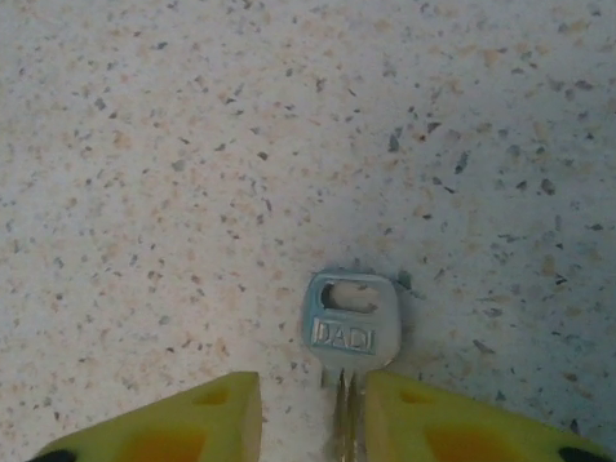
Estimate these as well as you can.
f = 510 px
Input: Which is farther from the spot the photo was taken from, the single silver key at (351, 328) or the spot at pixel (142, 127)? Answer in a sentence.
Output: When the single silver key at (351, 328) and the spot at pixel (142, 127) are compared by camera distance, the farther is the spot at pixel (142, 127).
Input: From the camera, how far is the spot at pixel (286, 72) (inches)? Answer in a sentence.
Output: The camera sees the spot at pixel (286, 72) at a depth of 5.1 inches.
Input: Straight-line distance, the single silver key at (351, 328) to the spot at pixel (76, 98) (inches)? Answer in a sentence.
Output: A straight line from the single silver key at (351, 328) to the spot at pixel (76, 98) would be 4.7 inches long.
